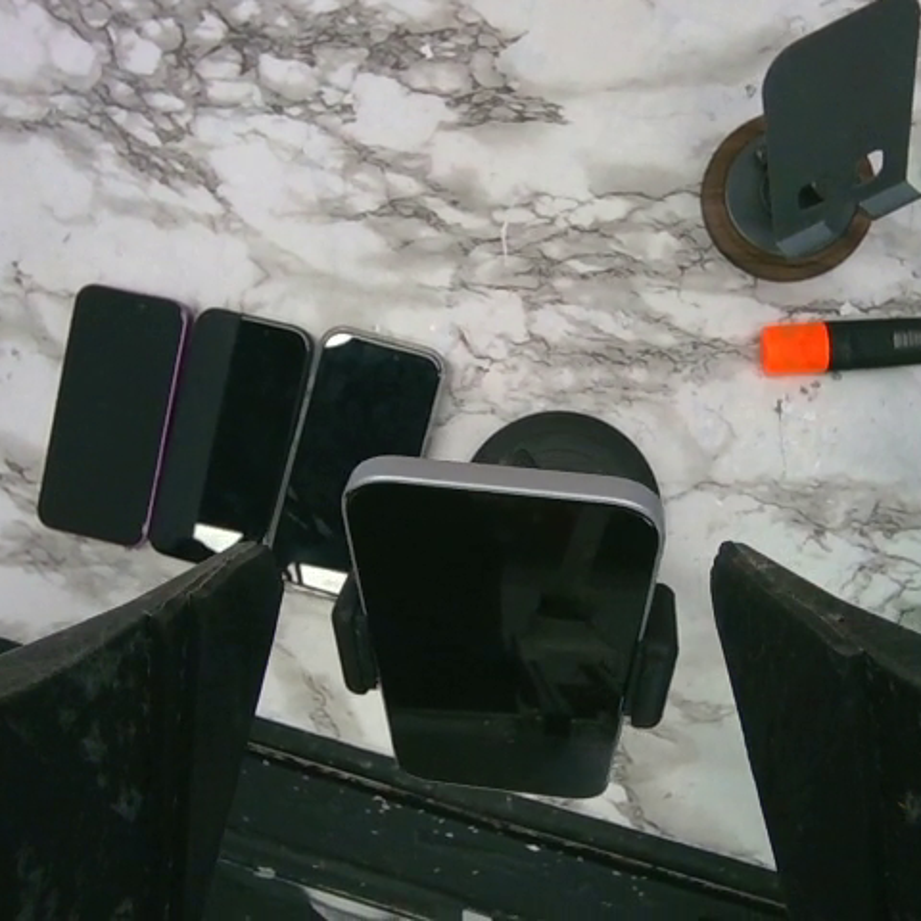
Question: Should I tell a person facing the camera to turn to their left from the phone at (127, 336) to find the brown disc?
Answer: Yes.

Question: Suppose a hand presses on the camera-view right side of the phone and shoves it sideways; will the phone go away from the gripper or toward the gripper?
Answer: Away from the gripper.

